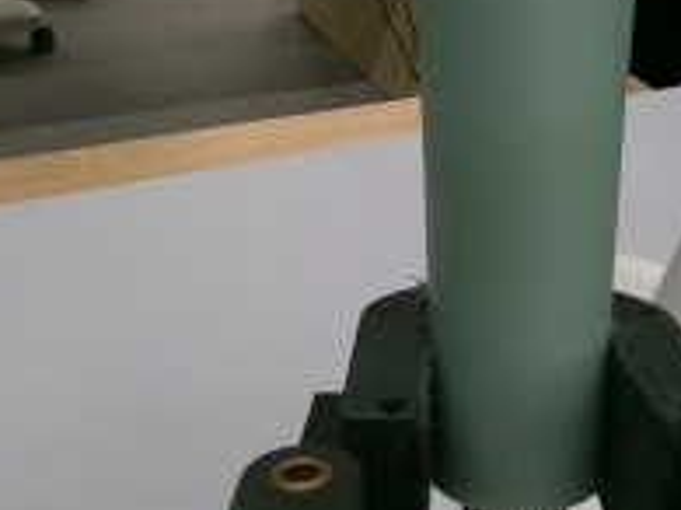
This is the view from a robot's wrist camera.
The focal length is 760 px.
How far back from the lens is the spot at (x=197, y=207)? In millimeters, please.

around 444 mm

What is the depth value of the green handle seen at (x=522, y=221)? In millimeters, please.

around 82 mm

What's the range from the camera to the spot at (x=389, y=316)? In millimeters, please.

around 101 mm

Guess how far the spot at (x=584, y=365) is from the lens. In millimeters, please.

around 87 mm

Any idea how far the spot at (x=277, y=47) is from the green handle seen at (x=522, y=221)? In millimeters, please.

around 2126 mm

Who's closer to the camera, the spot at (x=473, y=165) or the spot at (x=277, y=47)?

the spot at (x=473, y=165)

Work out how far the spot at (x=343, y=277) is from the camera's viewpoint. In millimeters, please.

around 406 mm

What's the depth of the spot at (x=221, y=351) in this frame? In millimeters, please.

around 359 mm

